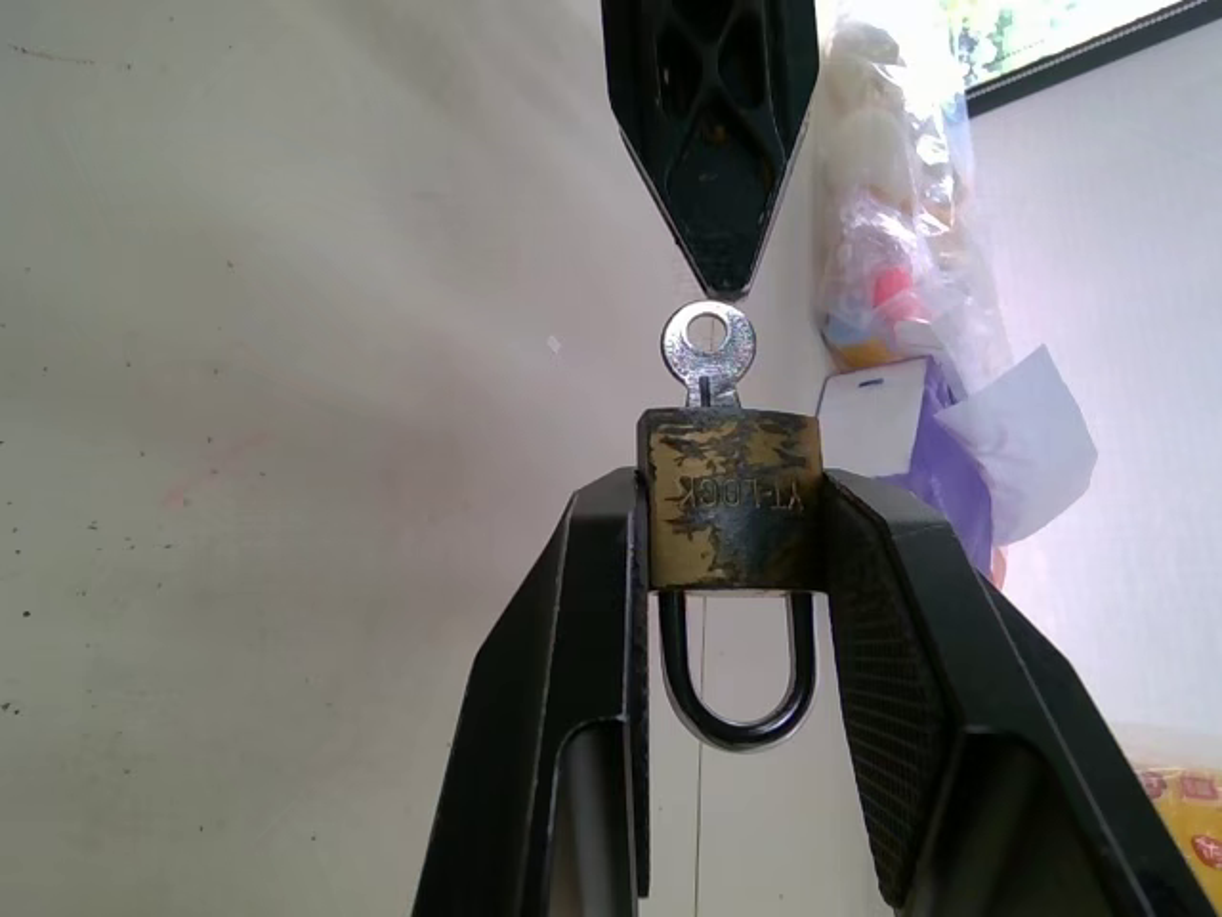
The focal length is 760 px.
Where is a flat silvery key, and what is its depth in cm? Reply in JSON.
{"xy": [707, 352], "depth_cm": 10.9}
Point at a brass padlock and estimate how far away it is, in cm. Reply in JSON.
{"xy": [736, 501], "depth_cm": 9.3}
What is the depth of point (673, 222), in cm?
10.6
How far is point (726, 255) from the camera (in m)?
0.107
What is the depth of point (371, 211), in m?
0.186
